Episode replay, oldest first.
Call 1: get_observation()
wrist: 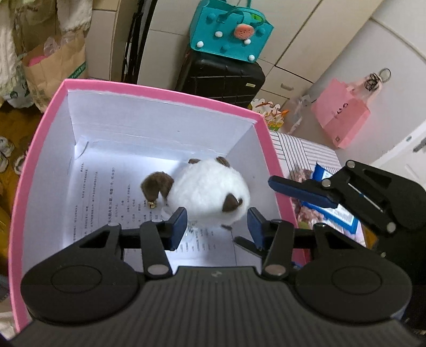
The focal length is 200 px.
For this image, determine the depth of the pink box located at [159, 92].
Approximately 16.3 centimetres
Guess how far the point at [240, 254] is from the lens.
Approximately 21.8 centimetres
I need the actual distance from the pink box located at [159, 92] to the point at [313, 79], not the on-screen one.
Approximately 123.9 centimetres
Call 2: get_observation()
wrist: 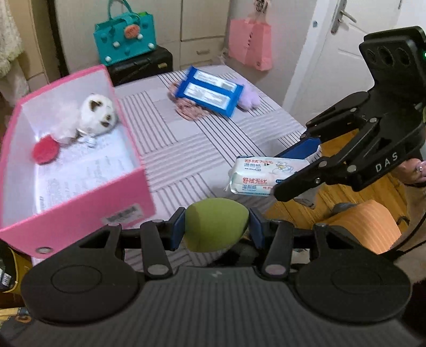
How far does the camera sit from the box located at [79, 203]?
Approximately 15.8 centimetres
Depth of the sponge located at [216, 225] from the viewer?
Approximately 12.6 centimetres
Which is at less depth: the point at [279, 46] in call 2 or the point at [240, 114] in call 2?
The point at [240, 114] in call 2
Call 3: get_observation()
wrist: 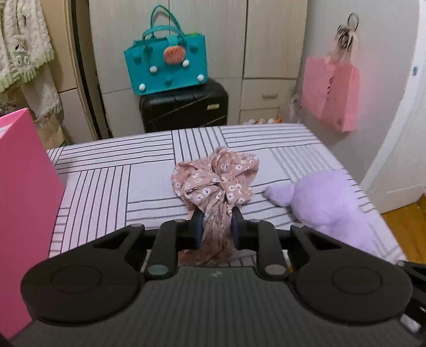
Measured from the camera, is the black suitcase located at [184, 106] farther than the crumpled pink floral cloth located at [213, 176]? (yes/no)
Yes
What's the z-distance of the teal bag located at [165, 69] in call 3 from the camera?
Approximately 64.8 centimetres
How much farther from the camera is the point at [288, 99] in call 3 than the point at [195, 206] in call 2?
92.8 centimetres
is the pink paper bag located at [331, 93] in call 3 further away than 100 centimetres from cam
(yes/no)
No
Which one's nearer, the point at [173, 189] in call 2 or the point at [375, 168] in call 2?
The point at [375, 168] in call 2
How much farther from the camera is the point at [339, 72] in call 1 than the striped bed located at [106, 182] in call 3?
68.7 centimetres
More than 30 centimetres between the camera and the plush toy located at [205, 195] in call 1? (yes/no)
No
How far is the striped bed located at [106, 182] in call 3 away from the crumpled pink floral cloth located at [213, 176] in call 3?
Approximately 13.4 centimetres
